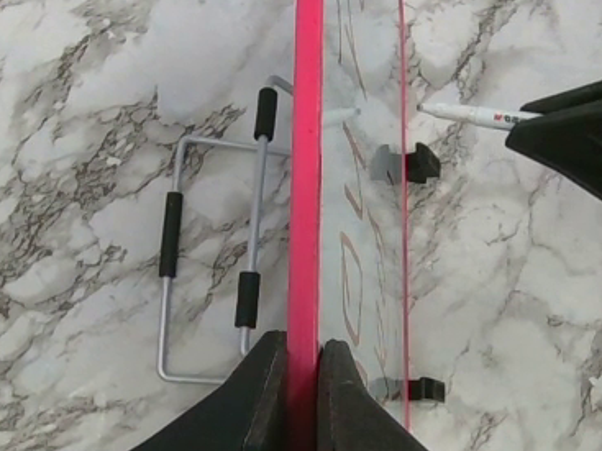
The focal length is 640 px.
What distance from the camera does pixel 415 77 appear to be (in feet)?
1.565

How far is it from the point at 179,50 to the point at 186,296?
164 mm

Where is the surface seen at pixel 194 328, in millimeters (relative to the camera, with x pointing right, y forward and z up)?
(-64, 385, -62)

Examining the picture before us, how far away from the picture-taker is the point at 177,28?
0.439 m

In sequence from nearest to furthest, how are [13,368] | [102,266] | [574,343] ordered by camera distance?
[13,368], [102,266], [574,343]

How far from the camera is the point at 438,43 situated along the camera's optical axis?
0.491 metres

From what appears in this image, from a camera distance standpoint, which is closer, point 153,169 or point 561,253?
point 153,169

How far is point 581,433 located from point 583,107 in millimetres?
253

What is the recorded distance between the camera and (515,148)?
0.308m

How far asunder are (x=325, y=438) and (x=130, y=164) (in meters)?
0.341

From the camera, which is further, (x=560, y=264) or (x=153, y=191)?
(x=560, y=264)

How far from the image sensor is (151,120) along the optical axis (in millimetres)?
416

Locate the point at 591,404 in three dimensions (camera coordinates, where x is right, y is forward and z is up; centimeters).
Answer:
(20.6, 43.7, -12.6)

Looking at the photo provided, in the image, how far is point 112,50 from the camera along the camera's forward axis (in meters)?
0.423

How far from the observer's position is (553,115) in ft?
0.963

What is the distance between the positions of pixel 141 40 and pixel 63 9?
51 millimetres

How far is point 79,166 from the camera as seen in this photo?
0.396 m

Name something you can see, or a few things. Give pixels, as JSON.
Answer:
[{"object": "wire stand", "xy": [171, 236]}, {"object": "whiteboard", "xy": [356, 122]}]
